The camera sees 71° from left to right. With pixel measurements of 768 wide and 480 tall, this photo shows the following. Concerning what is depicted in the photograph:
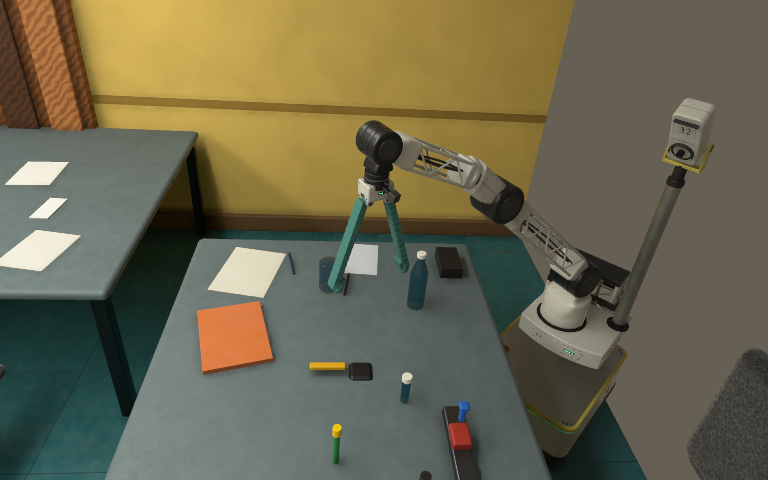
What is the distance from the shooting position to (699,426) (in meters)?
1.784

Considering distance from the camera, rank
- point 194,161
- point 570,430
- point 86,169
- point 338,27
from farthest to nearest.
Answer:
point 194,161, point 338,27, point 86,169, point 570,430

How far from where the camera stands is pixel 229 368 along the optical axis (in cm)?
171.3

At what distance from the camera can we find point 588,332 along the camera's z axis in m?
2.210

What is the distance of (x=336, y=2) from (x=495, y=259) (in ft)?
6.226

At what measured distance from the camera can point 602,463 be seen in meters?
2.364

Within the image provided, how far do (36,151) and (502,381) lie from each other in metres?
2.723

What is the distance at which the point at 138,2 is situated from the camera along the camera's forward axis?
2.954 meters

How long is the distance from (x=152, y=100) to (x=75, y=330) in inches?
55.08

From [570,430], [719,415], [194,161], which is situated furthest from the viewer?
[194,161]

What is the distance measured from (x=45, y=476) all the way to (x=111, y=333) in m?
0.628

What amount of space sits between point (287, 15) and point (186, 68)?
0.679 meters

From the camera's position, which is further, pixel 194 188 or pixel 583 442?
pixel 194 188

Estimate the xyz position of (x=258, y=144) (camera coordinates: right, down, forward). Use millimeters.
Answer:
(-806, -613, 3452)

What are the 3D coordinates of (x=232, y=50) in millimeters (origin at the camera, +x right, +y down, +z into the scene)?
(-881, -1102, 3126)

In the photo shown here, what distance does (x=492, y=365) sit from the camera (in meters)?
1.818

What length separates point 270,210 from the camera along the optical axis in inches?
146.48

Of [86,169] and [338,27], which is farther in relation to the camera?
[338,27]

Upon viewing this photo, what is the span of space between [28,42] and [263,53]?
124.0cm

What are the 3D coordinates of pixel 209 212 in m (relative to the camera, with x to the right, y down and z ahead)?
(-1.199, -0.189, 3.695)

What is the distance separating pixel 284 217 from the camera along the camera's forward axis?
12.115 feet

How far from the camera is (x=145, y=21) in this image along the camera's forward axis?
300.9 centimetres

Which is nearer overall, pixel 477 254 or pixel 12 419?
pixel 12 419
